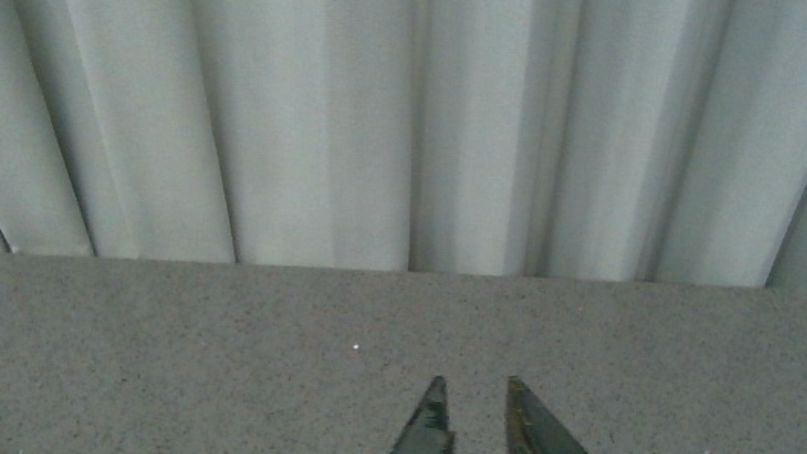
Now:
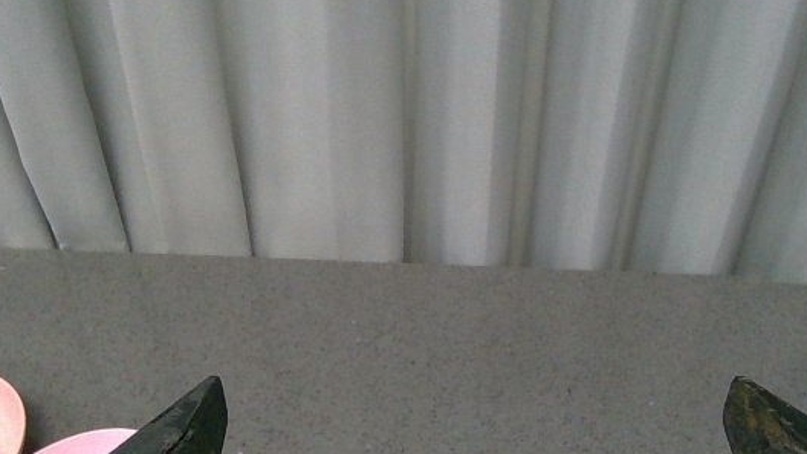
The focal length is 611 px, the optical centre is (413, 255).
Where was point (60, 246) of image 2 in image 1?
[12, 250]
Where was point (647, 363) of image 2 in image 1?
[696, 399]
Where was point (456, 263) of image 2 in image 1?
[469, 272]
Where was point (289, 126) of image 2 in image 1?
[279, 115]
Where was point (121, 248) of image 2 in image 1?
[83, 252]
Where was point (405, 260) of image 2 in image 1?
[411, 268]
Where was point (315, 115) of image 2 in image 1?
[310, 103]
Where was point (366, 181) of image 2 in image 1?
[368, 180]
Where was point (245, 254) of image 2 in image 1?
[228, 260]
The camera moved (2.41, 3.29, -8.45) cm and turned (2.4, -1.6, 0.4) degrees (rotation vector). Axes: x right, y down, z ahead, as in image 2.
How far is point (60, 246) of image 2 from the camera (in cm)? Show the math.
In image 1: (12, 250)
Lens distortion: small
Without the rotation = (12, 250) rotated by (-2.4, 1.6, -0.4) degrees = (36, 278)
Parallax in y = 278 − 246 = 32 px
Pixels from centre = 278 − 255 = 23 px
Depth = (focal length × move down − pixels from centre × move ahead) / parallax = (611 × 3.29 − 23 × (-8.45)) / 32 = (2010.19 − (-194.35)) / 32 = 2204.54 / 32 = 68.9 cm
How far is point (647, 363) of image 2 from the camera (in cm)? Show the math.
In image 1: (696, 399)
Lens distortion: small
Without the rotation = (696, 399) rotated by (-2.4, 1.6, -0.4) degrees = (721, 426)
Parallax in x = 721 − 647 = 74 px
Pixels from centre = 721 − 413 = 308 px
Depth = (focal length × move right − pixels from centre × move ahead) / parallax = (611 × 2.41 − 308 × (-8.45)) / 74 = (1472.51 − (-2602.6)) / 74 = 4075.11 / 74 = 55.1 cm
